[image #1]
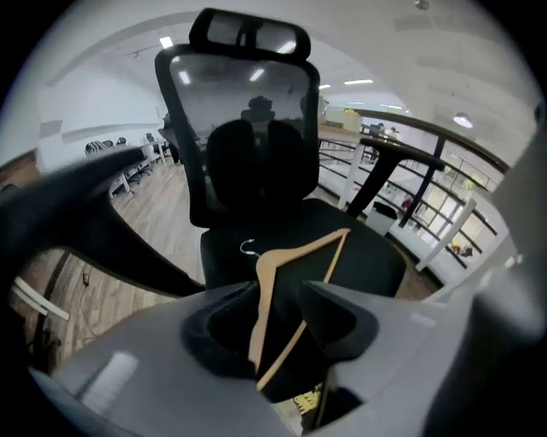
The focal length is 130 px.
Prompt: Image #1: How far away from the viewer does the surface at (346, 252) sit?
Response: about 11.4 inches

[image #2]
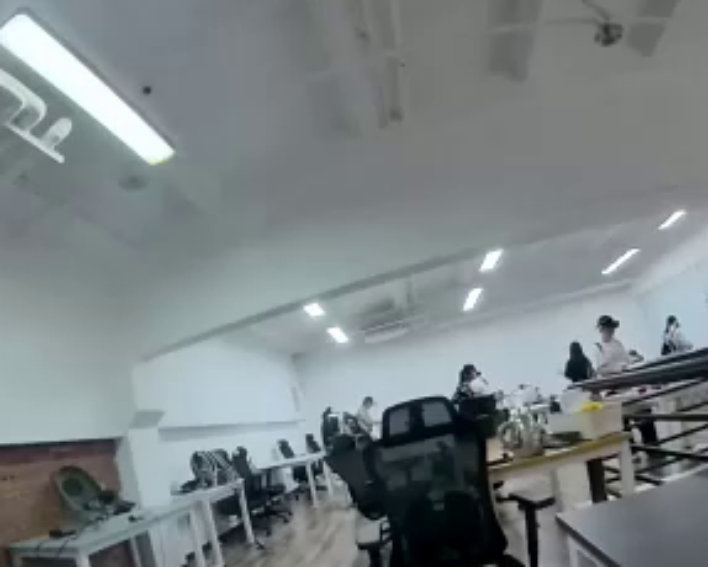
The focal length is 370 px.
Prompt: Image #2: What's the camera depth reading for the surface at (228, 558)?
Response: about 113.0 inches

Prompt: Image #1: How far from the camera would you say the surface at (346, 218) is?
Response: about 15.4 inches

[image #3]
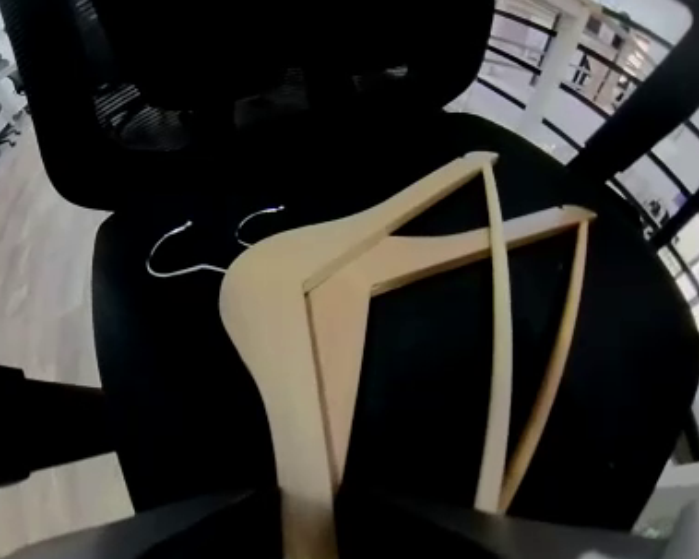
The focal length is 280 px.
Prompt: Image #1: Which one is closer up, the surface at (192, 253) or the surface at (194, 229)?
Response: the surface at (192, 253)

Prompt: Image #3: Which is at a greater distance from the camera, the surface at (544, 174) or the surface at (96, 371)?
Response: the surface at (96, 371)

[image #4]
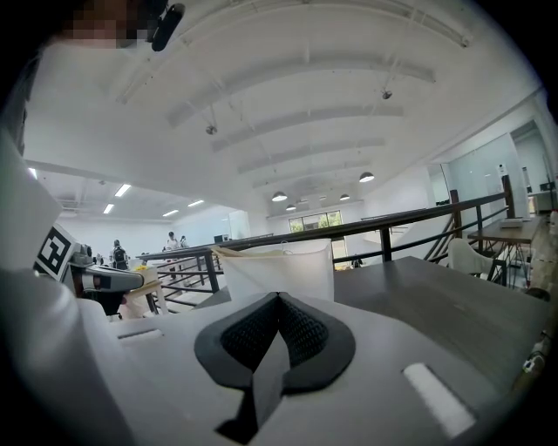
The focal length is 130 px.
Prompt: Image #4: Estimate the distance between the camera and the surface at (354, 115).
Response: about 103.7 inches

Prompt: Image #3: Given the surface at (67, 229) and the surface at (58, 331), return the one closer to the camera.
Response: the surface at (58, 331)

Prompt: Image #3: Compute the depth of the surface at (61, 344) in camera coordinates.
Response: about 22.0 inches

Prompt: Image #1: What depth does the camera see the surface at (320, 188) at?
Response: about 61.7 inches

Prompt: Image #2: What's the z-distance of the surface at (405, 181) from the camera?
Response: about 123.4 inches

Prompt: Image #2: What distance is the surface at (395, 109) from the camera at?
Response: about 124.4 inches

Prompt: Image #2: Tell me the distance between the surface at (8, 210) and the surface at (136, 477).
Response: about 96.0 inches

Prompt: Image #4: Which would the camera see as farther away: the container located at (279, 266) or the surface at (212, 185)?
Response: the surface at (212, 185)

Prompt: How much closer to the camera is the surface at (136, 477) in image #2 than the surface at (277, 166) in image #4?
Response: 85.0 inches

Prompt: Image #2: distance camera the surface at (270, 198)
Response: about 129.7 inches

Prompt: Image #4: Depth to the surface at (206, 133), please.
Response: about 103.4 inches

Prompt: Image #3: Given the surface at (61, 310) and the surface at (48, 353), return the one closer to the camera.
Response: the surface at (48, 353)

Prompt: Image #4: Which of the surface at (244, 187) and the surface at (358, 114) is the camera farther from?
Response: the surface at (244, 187)

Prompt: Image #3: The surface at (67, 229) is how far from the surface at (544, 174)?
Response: about 58.4 inches

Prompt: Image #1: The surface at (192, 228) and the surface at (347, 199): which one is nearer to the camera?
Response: the surface at (192, 228)

